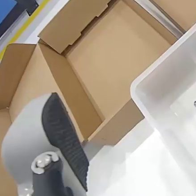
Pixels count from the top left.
Point x=165, y=10 and the tabletop @ x=139, y=176: distance (inches)? Answer in JSON.
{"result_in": 12.7}
Range to the tabletop @ x=139, y=176 (inches)? Answer in JSON.
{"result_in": 13.7}
Is point x=78, y=30 less than 9.5 in from the camera? Answer in JSON.
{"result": false}
How far off is point x=78, y=30 from point x=136, y=23 (inches)? Answer in JSON.
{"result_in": 6.5}
Work out whether point x=136, y=23 or point x=165, y=170 is the more distant one. Answer in JSON.
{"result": "point x=136, y=23"}
How far away from the viewer does point x=176, y=166 sit (inches)? Answer in JSON.
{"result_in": 12.2}
Roughly how far is point x=105, y=46 from point x=165, y=170 in the actual scene (inches)? Answer in JSON.
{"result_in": 11.5}
